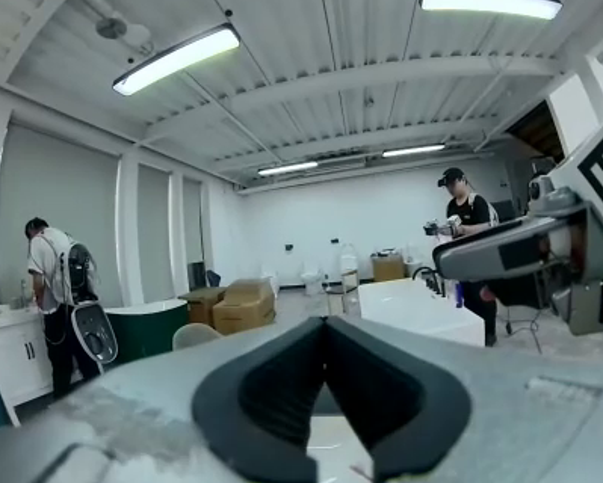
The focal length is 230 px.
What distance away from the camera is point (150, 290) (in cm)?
302.9

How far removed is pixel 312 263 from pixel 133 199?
11.017 ft

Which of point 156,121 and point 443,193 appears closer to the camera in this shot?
point 156,121

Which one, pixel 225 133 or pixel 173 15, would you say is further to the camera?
pixel 225 133

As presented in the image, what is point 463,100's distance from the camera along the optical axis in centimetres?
243.5

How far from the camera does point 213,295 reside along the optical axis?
129.01 inches

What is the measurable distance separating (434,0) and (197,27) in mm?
1718

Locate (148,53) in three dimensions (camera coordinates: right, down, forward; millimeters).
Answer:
(-1161, -1317, 1154)

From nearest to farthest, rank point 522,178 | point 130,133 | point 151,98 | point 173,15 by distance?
point 173,15 → point 151,98 → point 130,133 → point 522,178

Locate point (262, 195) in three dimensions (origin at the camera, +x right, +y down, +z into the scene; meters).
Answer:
(-0.831, -0.952, 4.689)

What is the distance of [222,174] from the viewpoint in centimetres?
444.3

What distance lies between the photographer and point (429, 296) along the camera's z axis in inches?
72.43

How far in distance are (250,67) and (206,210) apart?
3083mm

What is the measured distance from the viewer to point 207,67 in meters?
1.685

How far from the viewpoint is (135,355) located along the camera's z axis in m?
2.091

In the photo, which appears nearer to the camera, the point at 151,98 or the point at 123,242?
the point at 151,98

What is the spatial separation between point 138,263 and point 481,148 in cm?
636.4

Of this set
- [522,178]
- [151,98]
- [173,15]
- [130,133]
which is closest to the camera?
[173,15]

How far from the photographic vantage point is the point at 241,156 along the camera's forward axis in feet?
13.095

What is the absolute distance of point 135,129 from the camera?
2.433 metres

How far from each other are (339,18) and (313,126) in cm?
191.4

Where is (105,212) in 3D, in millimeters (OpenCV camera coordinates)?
(-2470, -271, 2388)

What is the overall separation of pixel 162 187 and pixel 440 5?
4.109 m
